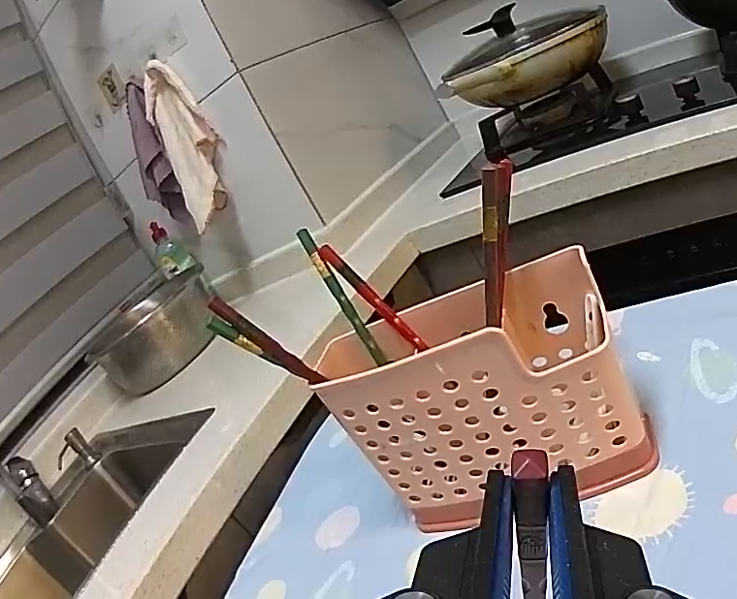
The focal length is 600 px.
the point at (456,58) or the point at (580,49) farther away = the point at (456,58)
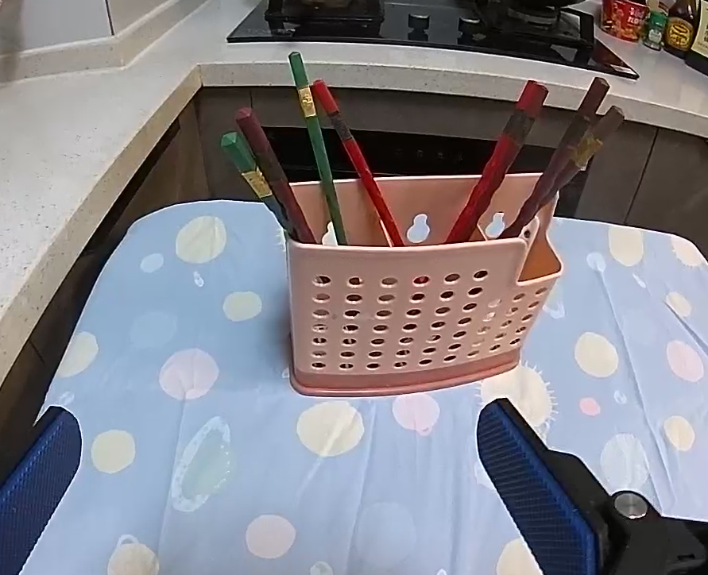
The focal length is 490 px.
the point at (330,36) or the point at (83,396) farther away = the point at (330,36)
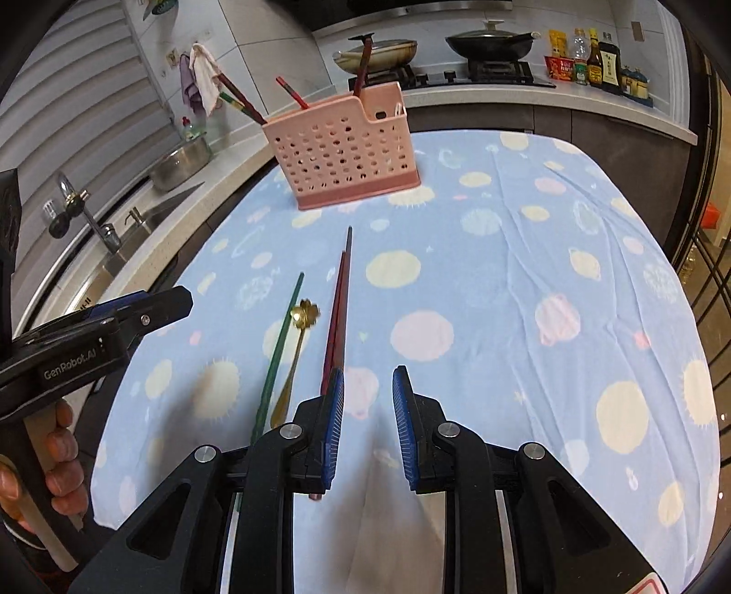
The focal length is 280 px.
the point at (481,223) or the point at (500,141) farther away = the point at (500,141)
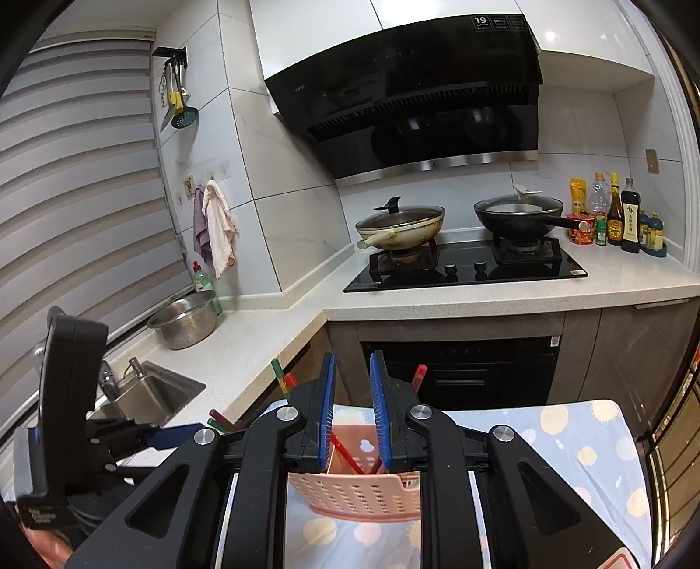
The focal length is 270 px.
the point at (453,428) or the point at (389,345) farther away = the point at (389,345)
